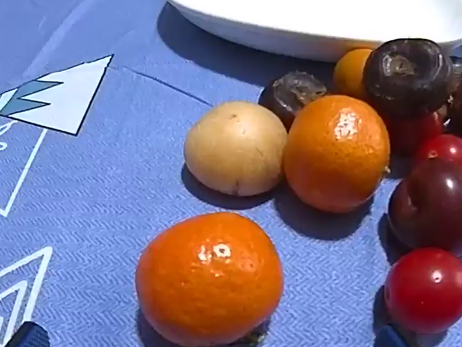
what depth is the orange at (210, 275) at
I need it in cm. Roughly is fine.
Estimated at 10 cm.
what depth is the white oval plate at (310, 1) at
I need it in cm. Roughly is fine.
Estimated at 30 cm.
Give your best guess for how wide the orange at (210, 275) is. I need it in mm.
I'd put it at 43 mm.
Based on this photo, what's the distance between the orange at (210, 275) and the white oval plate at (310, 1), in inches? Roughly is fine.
12 in
